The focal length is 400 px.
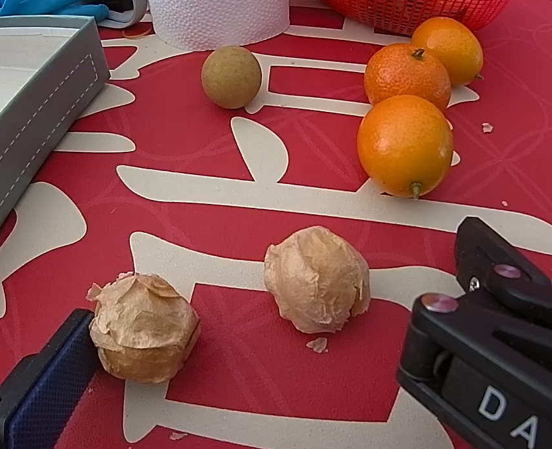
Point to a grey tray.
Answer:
[21, 142]

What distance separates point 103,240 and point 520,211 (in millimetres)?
162

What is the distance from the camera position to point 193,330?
98 mm

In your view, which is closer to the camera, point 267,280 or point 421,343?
point 421,343

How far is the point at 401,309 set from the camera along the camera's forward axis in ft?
0.391

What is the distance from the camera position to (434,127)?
122mm

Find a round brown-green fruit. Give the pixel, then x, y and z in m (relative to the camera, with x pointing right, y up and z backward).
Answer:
(231,78), at (-0.018, 0.058, -0.149)

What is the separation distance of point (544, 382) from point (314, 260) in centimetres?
6.5

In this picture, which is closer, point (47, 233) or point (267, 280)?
point (267, 280)

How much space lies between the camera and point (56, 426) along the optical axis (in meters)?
0.076

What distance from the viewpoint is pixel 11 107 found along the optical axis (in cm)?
11.5

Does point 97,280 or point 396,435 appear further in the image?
point 97,280

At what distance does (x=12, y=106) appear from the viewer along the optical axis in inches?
4.56

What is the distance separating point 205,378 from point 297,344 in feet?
0.095

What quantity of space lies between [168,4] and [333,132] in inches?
4.24

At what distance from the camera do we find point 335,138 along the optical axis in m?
0.158

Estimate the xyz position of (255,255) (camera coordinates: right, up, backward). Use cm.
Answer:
(-0.7, -1.0, -12.9)

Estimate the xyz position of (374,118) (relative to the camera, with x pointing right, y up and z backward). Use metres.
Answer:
(0.033, 0.035, -0.127)

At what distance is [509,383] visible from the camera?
5.2 cm
